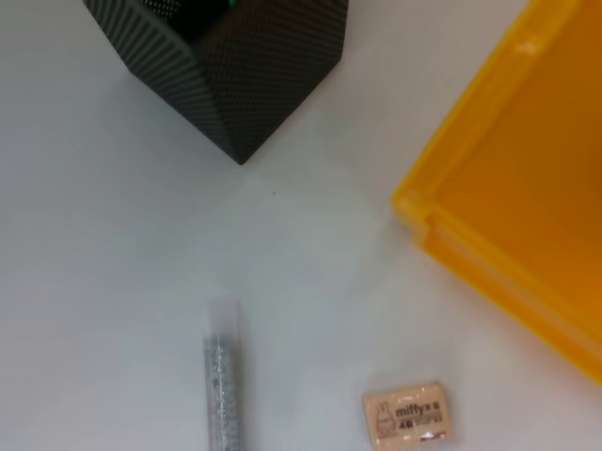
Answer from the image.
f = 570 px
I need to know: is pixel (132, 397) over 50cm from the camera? no
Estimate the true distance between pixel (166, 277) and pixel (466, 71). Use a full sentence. A string stretched from pixel (166, 277) to pixel (466, 71) would measure 16.5cm.
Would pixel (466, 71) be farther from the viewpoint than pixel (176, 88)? yes
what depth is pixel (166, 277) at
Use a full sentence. Judging by eye, pixel (166, 277) is 24.7cm from the camera.
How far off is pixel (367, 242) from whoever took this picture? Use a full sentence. The camera depth at pixel (367, 242) is 25.0cm.
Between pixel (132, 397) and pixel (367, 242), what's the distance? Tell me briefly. Straight-line distance, pixel (132, 397) to pixel (367, 242): 11.8cm.
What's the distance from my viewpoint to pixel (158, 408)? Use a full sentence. In this image, the depth of pixel (158, 408) is roughly 23.7cm.
